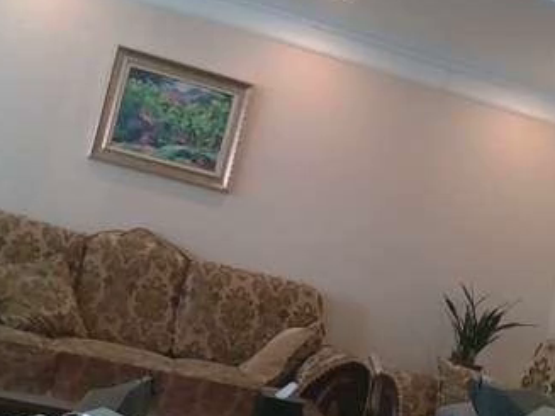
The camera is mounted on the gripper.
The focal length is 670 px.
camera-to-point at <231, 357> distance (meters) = 3.24
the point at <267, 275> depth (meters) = 3.43
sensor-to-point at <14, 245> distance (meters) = 3.13
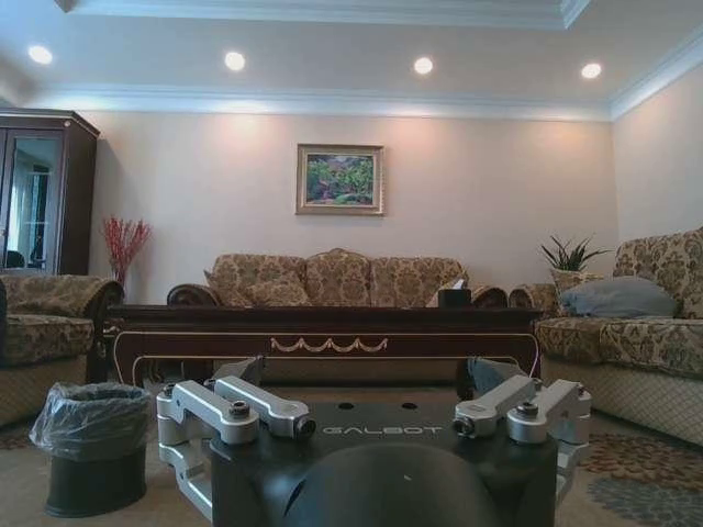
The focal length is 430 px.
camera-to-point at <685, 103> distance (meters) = 3.13
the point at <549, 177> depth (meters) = 3.84
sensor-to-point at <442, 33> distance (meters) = 3.00
